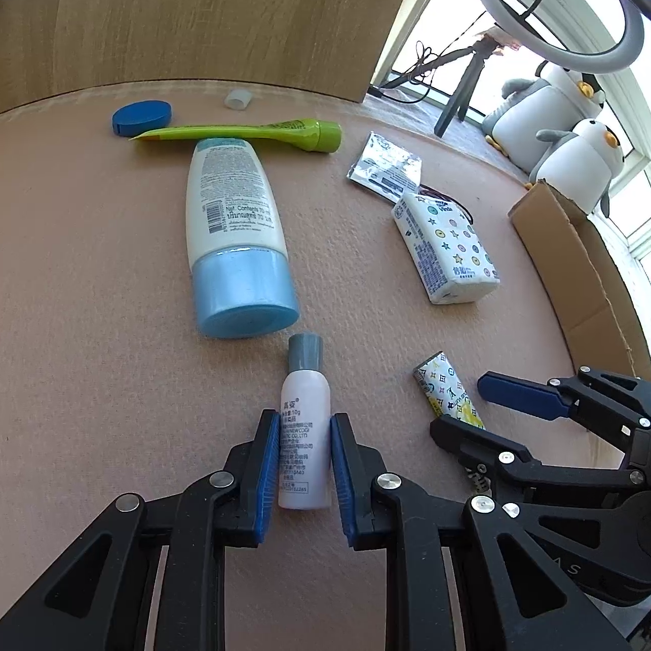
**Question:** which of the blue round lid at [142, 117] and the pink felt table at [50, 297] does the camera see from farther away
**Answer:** the blue round lid

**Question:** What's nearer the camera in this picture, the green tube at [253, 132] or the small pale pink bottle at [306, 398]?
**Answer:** the small pale pink bottle

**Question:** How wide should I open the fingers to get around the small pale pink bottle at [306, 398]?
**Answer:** approximately 19 mm

